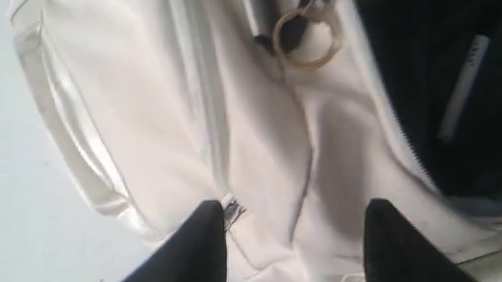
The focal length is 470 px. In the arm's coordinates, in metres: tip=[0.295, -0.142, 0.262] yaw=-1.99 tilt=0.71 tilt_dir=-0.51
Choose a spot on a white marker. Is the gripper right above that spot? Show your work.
White marker: at (462, 90)
Where the gripper would land: (268, 259)
Error right in the image: about 0.157 m
Error up in the image: about 0.132 m
Image right, in the arm's axes = (cos(yaw), sin(yaw)) = (cos(-1.99), sin(-1.99)) = (-0.407, -0.913)
Image up, in the arm's axes = (-sin(yaw), cos(yaw)) = (0.913, -0.407)
Move = error right * image right + error up * image up = 0.157 * (-0.407, -0.913) + 0.132 * (0.913, -0.407) = (0.057, -0.197) m
Target = tip + move = (0.295, -0.142) + (0.057, -0.197) = (0.352, -0.339) m
Length of the move = sqrt(0.057^2 + (-0.197)^2) = 0.205 m
Lined up (within 0.02 m)? 0.205 >= 0.02, so no
